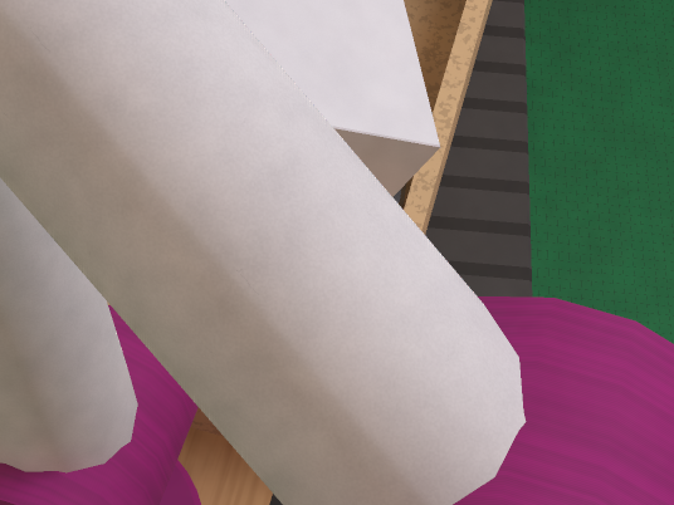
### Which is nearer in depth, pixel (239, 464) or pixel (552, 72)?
pixel (239, 464)

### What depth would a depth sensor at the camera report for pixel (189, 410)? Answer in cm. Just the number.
74.2

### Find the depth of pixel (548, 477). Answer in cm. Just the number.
39.1

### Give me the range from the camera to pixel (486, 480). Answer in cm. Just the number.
39.1

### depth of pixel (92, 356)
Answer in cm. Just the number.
63.8

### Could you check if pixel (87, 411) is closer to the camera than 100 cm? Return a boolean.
true

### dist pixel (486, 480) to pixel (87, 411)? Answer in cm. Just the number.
29.8

